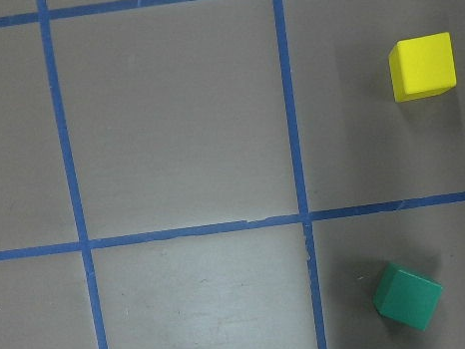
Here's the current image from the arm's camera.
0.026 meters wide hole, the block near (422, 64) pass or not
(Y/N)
N.
